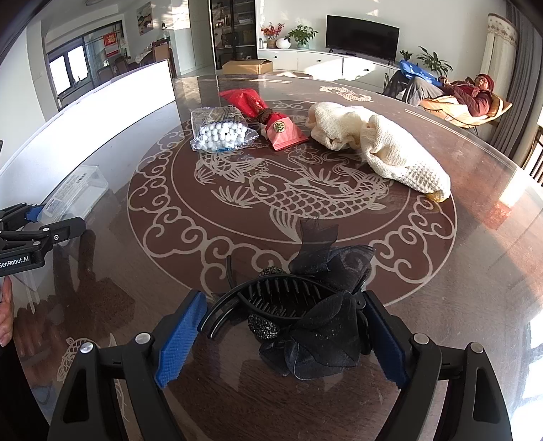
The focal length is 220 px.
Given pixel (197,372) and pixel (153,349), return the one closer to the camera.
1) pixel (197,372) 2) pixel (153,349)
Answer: 2
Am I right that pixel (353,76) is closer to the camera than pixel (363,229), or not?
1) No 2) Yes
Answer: 1
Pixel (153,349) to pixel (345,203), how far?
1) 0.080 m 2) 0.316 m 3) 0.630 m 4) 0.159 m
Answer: 4
